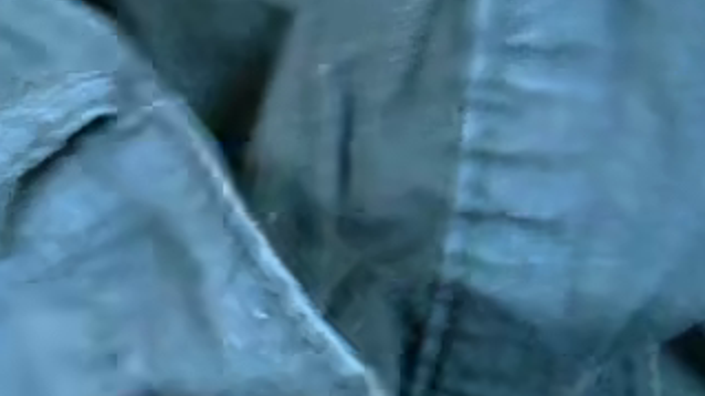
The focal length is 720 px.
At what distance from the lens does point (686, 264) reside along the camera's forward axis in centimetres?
15.6

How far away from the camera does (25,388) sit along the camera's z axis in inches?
6.76

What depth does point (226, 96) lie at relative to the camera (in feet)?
0.60

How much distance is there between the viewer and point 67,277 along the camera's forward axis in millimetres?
177

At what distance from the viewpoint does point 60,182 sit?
0.18 m

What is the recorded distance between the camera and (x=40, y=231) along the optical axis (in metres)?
0.18

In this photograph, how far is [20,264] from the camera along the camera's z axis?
0.18 metres

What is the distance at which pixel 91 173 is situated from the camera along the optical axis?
0.18 metres
